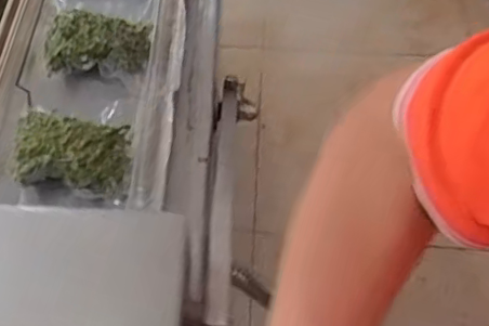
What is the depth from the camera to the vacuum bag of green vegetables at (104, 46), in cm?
81.3
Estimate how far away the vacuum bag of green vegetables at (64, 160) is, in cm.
71.7
